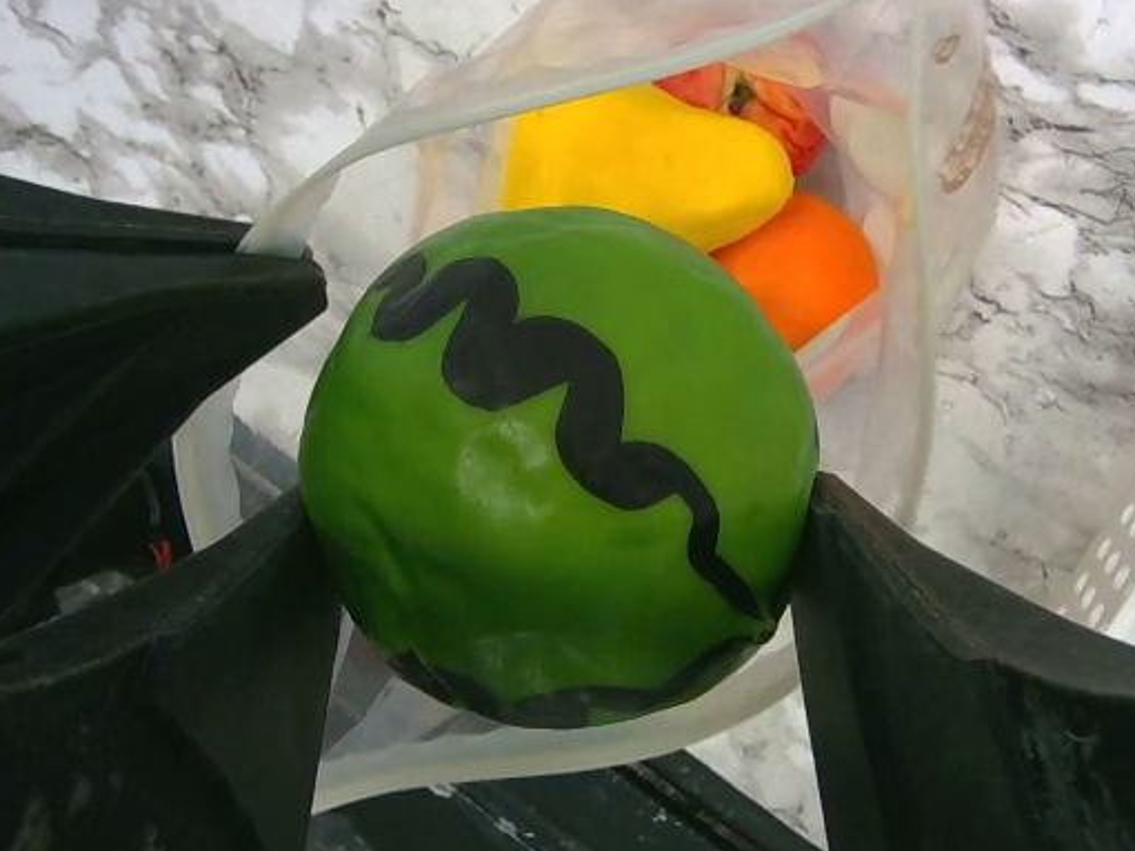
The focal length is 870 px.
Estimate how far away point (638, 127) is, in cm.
25.2
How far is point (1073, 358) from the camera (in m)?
0.323
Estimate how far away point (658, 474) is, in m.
0.109
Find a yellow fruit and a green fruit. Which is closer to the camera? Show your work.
Yellow fruit: pixel (638, 152), depth ~ 25.1 cm
Green fruit: pixel (558, 449), depth ~ 10.6 cm
Depths: 10.6 < 25.1
Closer: green fruit
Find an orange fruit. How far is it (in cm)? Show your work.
Position in the image: (805, 263)
Opposite edges: (770, 220), (841, 314)
Span in pixels = sqrt((841 - 770)**2 + (314 - 220)**2) = 118 px
Actual span ~ 3.7 cm
Depth = focal length * actual span / span in pixels = 870 * 3.7 / 118 = 27.3 cm
